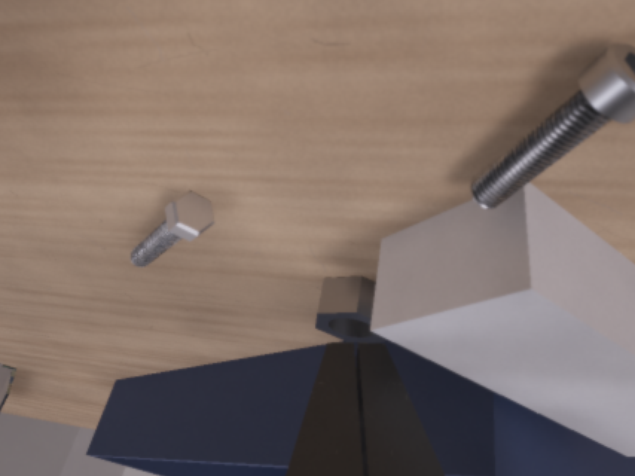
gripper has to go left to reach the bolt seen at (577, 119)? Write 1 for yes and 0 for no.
0
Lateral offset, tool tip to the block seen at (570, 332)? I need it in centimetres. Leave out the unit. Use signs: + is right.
+3.5
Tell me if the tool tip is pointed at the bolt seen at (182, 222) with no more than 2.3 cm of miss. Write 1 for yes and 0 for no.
0
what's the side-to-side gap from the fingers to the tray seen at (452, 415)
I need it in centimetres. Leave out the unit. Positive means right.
+2.6
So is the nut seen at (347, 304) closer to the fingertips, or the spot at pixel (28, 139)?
nut seen at (347, 304)
